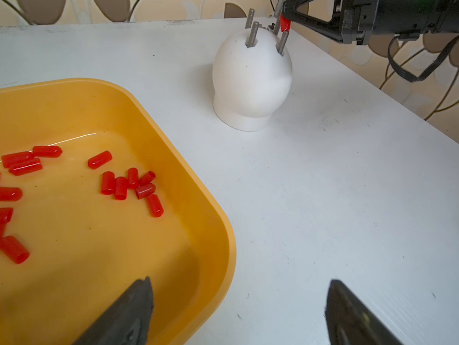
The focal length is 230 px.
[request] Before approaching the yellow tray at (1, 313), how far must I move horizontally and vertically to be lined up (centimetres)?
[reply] Shift 16.8 cm left and 7.3 cm down.
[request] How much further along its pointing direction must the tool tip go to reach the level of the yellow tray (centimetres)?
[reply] Approx. 3.5 cm.
